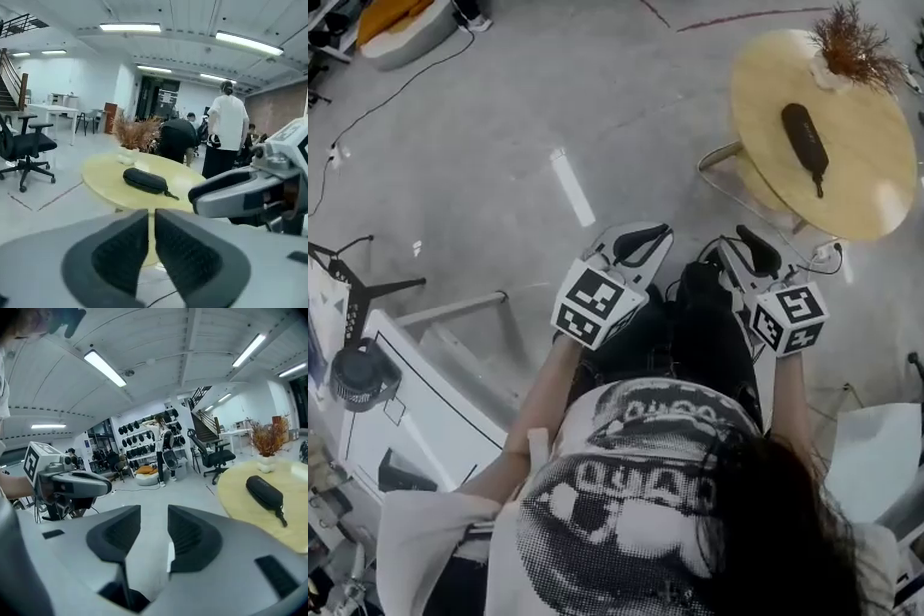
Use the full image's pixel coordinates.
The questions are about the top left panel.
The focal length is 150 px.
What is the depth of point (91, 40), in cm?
390.3
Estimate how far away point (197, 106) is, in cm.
482.8
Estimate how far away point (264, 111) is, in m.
4.162
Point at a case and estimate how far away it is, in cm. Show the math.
Location: (143, 179)
Endpoints: (123, 174), (167, 188)
Size in the image = sqrt((167 - 123)^2 + (188 - 174)^2) = 46 px
Physical size: about 16.5 cm
Depth = focal length * physical size / size in the image = 150 * 16.5 / 46 = 53.8 cm
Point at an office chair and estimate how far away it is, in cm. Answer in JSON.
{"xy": [26, 147], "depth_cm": 121.9}
